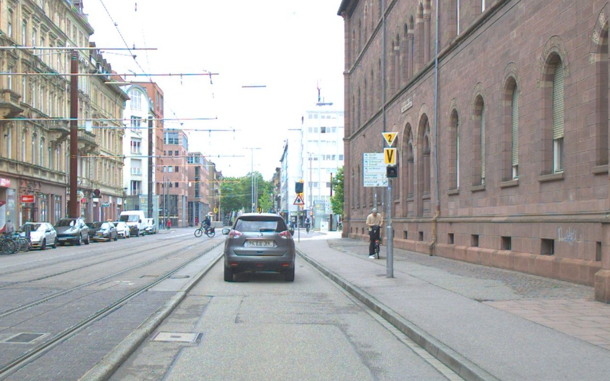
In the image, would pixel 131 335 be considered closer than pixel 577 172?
Yes

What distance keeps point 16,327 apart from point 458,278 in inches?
444

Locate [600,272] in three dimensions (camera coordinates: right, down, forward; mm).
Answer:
(5028, 1344, 13603)

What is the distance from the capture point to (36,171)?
187ft

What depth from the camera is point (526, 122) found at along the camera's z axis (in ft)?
68.7

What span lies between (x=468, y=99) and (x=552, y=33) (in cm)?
741

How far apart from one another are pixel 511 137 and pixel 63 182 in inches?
1951

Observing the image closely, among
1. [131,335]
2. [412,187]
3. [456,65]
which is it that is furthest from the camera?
[412,187]

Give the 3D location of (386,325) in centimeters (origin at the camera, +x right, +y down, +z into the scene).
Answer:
(124, 195, 1192)

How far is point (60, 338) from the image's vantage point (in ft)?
30.7

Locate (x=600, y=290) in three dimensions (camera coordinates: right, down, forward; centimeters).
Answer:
(504, 163, 1361)

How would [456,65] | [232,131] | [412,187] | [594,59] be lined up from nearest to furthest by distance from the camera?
[594,59]
[456,65]
[412,187]
[232,131]

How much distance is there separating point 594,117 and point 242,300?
8214 millimetres

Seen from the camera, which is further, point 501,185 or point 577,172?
point 501,185

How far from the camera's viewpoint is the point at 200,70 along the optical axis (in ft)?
118

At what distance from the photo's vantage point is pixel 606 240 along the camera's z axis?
13614 millimetres

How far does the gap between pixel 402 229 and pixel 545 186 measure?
18.4m

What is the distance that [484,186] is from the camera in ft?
80.5

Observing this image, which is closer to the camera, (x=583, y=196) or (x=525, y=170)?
(x=583, y=196)

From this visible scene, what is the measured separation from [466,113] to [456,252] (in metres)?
4.52

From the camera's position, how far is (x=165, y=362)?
8466mm

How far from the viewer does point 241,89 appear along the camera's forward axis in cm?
5291

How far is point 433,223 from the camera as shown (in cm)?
3073
